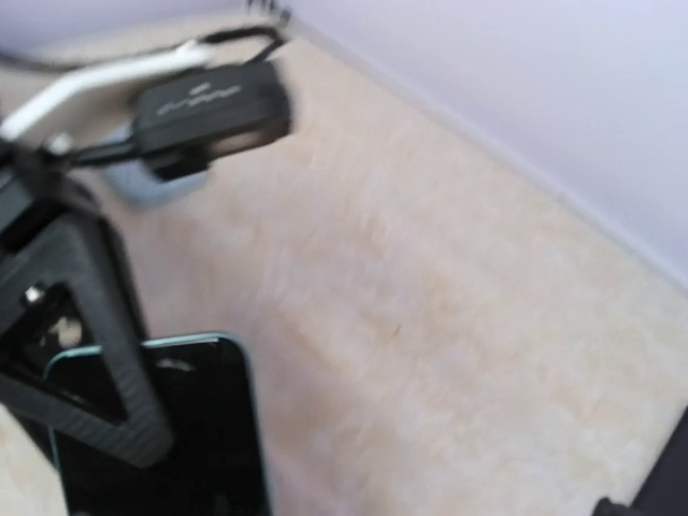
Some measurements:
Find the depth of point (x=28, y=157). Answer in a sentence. The distance from the camera to point (x=28, y=157) is 5.8 in.
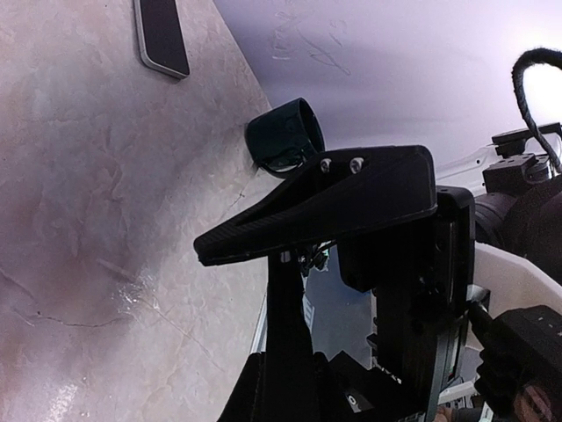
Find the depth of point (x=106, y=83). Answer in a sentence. The distance from the camera to point (x=106, y=83) is 8.5 in.
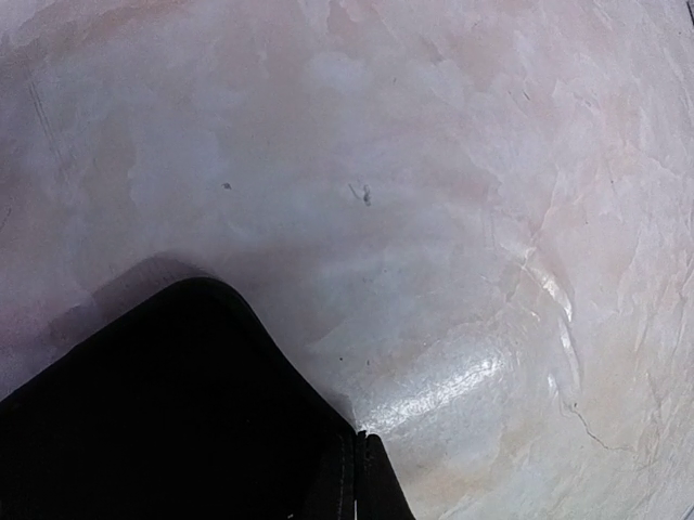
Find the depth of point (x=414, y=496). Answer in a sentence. The distance from the camera to point (x=414, y=496) is 4.2 in.
